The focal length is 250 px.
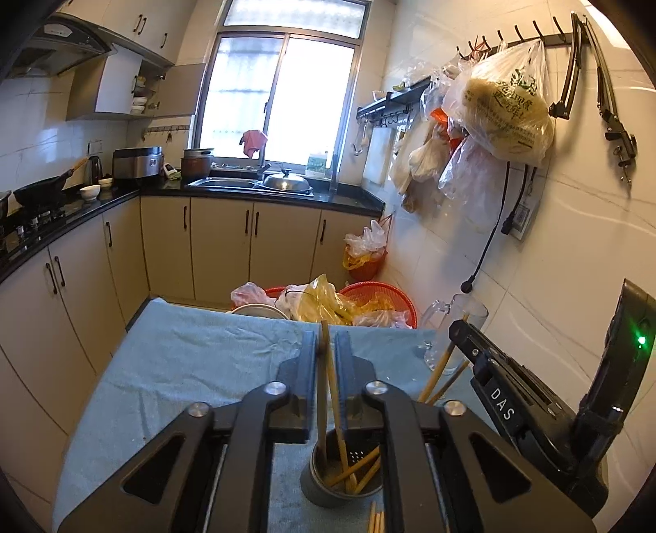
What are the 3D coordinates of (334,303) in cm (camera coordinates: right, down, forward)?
(2.6, 10.1, 82.9)

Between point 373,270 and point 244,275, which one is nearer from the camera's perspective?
point 373,270

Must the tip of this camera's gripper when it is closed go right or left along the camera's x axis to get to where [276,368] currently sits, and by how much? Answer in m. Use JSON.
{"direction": "left", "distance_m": 0.083}

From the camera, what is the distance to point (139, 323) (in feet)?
1.268

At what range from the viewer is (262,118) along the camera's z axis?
1588 millimetres

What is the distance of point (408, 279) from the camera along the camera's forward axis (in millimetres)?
1017

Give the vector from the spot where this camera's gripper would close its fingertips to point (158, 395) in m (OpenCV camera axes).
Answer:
(-0.247, 0.147, 0.148)

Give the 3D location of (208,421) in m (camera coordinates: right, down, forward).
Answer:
(-0.036, 0.045, 0.061)

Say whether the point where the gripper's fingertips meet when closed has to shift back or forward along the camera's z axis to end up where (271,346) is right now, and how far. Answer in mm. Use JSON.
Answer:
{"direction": "forward", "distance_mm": 307}

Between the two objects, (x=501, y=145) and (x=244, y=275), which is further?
(x=244, y=275)

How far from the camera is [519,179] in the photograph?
17.85 inches

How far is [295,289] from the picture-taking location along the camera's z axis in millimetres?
869

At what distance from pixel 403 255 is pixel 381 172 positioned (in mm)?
574

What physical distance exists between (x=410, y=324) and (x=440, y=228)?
355mm

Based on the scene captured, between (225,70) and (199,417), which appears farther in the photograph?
(225,70)

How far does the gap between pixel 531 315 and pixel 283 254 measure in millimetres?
1228

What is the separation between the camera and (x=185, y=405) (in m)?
0.284

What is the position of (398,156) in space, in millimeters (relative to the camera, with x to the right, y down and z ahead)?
(326, -532, 1027)

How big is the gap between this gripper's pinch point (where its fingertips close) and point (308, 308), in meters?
0.660

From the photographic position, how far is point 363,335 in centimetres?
51.7

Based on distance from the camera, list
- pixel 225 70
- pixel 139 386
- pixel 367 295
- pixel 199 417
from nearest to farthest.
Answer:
pixel 199 417
pixel 139 386
pixel 367 295
pixel 225 70

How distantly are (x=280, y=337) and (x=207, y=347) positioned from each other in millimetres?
139

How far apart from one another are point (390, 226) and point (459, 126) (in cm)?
71.6

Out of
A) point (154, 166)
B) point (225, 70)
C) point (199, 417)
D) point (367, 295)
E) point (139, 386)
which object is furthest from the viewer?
point (225, 70)

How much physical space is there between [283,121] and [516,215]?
1.691m

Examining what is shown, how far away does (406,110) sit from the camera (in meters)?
1.027

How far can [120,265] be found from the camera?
1.023 m
